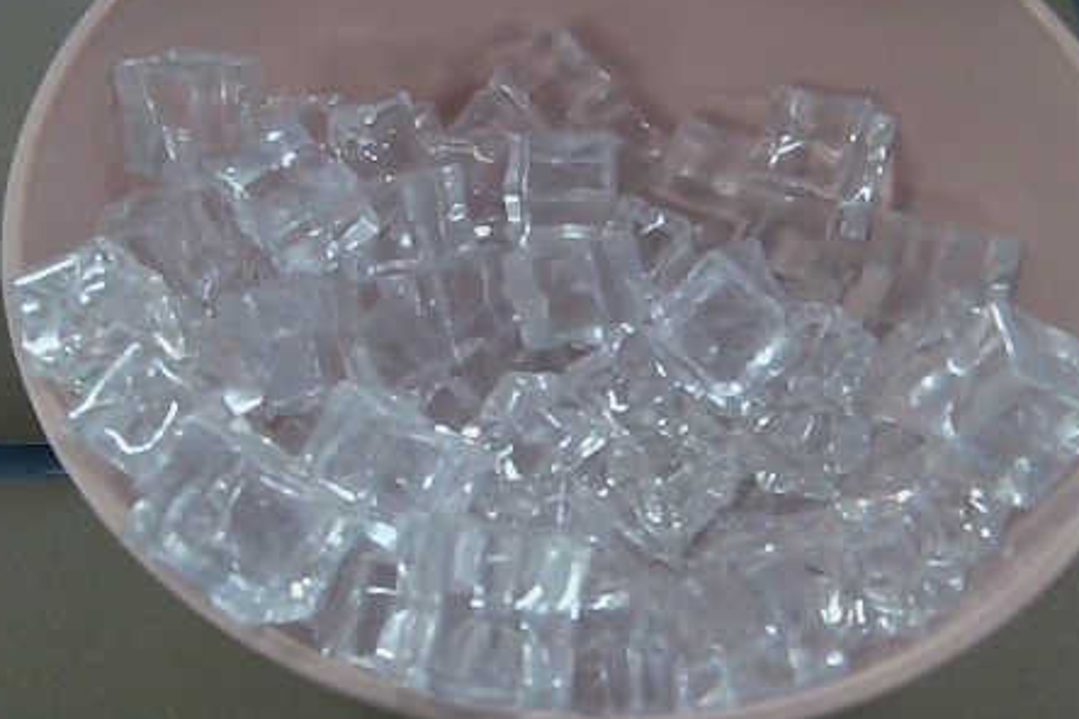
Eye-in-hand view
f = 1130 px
To fit around the ice at <185, 100>, the fingers should spread 2.5 cm.
The distance between the lens and the ice at <185, 100> is 23.5 cm.
